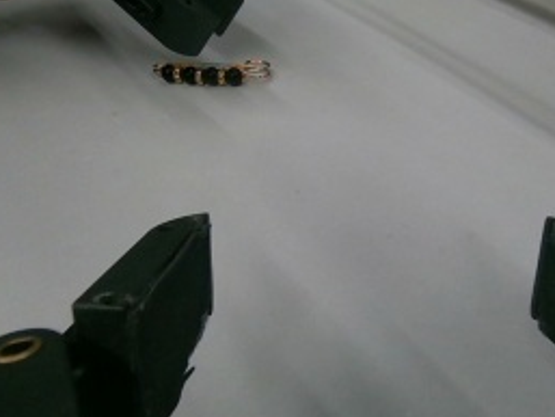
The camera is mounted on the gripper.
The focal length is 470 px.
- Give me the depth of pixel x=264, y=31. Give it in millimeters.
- Roughly 239 mm.
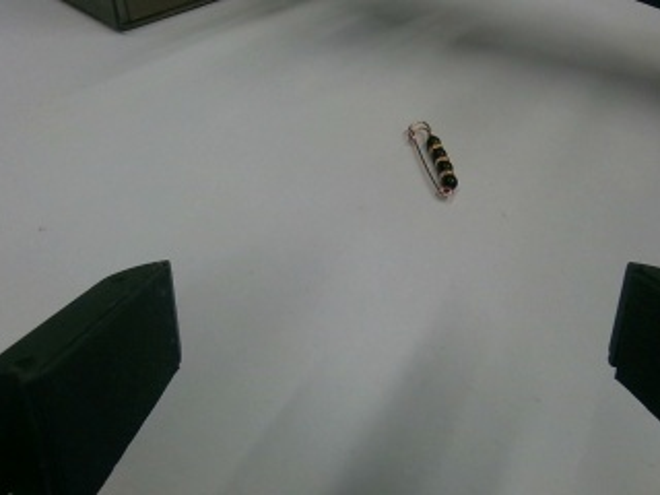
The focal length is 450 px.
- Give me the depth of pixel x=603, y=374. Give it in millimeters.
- Roughly 163 mm.
